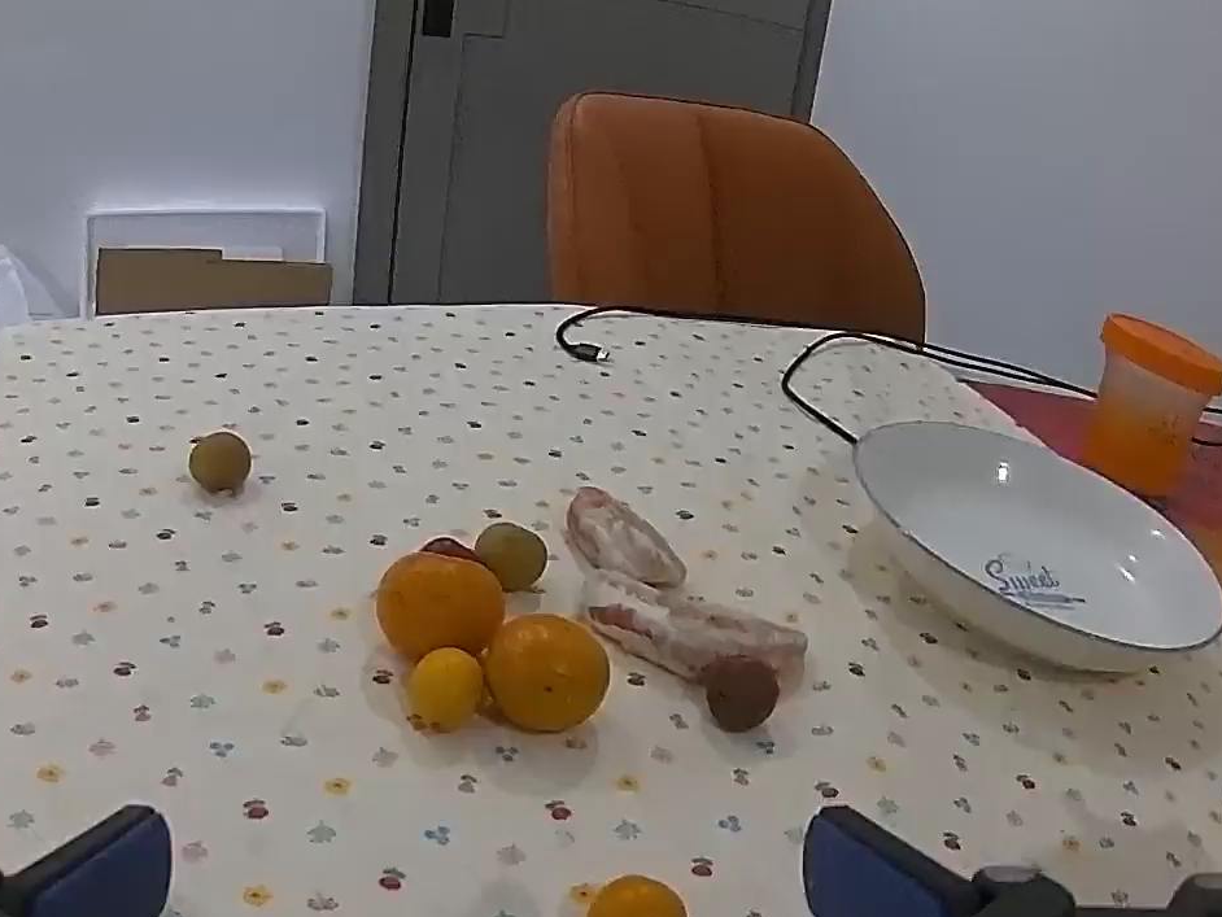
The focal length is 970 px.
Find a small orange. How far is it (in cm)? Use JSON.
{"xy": [549, 671], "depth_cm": 30.0}
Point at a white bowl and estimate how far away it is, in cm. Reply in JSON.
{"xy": [1031, 547], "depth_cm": 45.8}
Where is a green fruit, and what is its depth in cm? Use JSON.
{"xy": [217, 461], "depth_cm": 41.5}
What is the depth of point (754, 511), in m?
0.458
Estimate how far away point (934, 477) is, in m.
0.479
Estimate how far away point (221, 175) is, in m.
1.643
